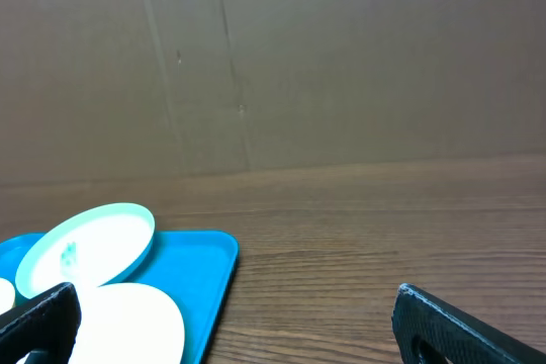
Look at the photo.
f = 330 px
Nudging the white plate at <132, 324> so it sits further from the image's vertical centre line means moving it which way, right or left?
(a) right
(b) left
b
Which vertical edge of the frame is the closest one to the white plate at <132, 324>, left or right?
(a) right
(b) left
b
The light blue plate at <92, 243> lands on which side, right or left, if the image is flipped top-to-bottom?
(a) right
(b) left
b
